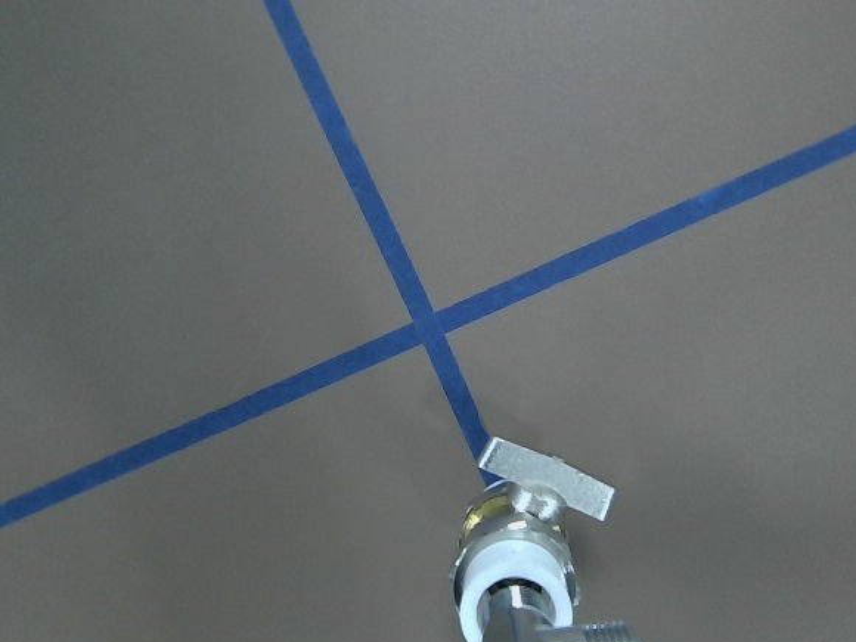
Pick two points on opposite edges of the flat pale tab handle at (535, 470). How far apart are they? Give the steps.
Actual size ≈ 4.7 cm
Edges: (486, 450), (612, 503)
Size in pixels = √((612 - 486)² + (503 - 450)²) = 137 px
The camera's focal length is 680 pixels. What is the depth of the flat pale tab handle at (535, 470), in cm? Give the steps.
Depth = focal length × actual size / size in pixels = 680 × 4.7 / 137 = 23.3 cm
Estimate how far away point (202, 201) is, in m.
0.286
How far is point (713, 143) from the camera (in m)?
0.273
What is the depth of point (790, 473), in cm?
28.3
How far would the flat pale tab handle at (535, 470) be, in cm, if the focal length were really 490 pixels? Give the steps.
Depth = focal length × actual size / size in pixels = 490 × 4.7 / 137 = 16.8 cm
